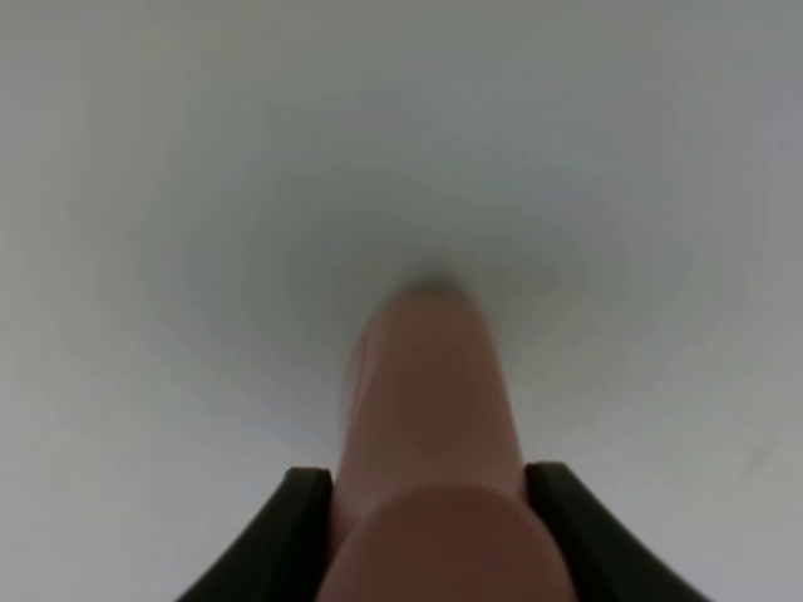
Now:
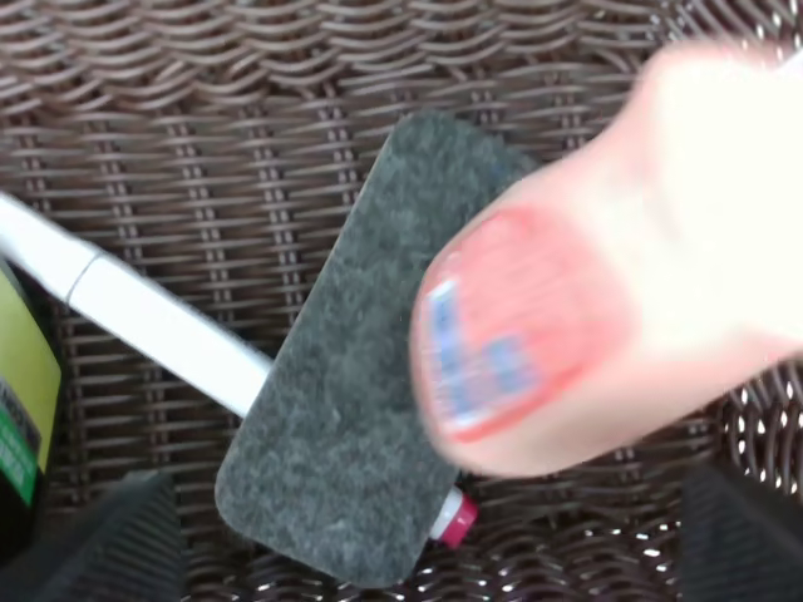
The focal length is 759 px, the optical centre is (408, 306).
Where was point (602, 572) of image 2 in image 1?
out of view
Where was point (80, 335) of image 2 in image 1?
out of view
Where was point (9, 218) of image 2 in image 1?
out of view
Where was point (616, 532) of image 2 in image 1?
out of view
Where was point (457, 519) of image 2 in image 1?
out of view
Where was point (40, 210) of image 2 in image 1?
out of view
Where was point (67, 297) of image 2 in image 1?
out of view
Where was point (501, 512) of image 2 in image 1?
out of view
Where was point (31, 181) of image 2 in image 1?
out of view
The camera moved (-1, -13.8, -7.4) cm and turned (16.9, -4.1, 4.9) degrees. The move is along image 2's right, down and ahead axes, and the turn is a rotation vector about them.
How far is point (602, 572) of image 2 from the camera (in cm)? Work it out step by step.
In image 1: out of view, so can't triangulate
Depth ≈ 19.5 cm
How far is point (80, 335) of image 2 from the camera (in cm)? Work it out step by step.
In image 1: out of view, so can't triangulate
Depth ≈ 20.3 cm
